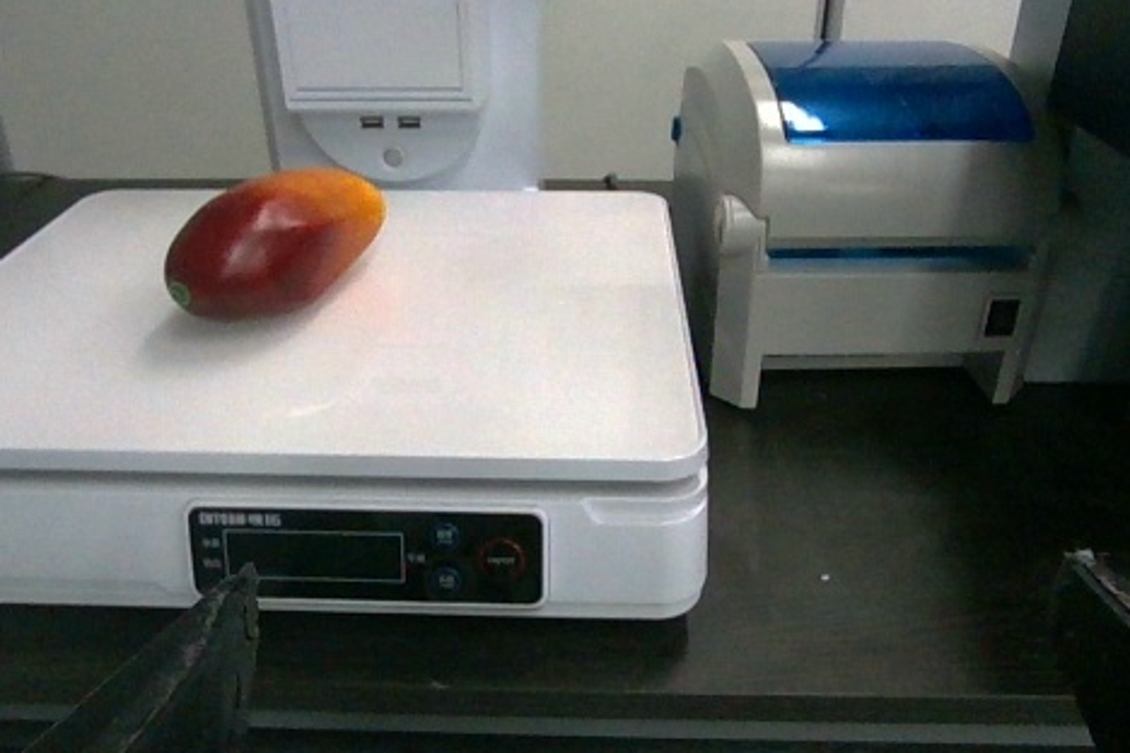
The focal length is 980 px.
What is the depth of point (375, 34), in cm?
58.6
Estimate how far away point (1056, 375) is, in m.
0.55
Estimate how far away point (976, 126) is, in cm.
47.8
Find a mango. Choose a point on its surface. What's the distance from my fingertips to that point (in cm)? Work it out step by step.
Where the fingertips would meet: at (638, 604), depth ≈ 10.1 cm
Mango: at (274, 244), depth ≈ 41.7 cm
Forward = object depth - fingertip depth = 41.7 - 10.1 = 31.6 cm
Right of the fingertips ≈ -12.8 cm
Down from the fingertips ≈ -8.3 cm
Straight-line distance = √(forward² + right² + down²) = √(31.6² + (-12.8)² + (-8.3)²) = 35.1 cm
